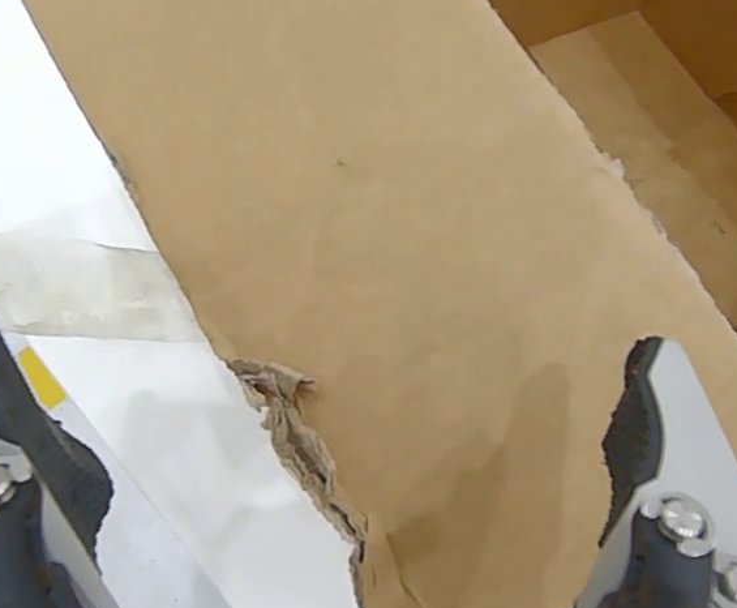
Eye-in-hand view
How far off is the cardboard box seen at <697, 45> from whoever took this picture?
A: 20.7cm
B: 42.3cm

B

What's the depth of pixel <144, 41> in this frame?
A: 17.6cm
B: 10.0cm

A

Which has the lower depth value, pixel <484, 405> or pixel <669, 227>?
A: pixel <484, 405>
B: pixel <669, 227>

A

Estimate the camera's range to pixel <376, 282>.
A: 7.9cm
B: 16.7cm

B

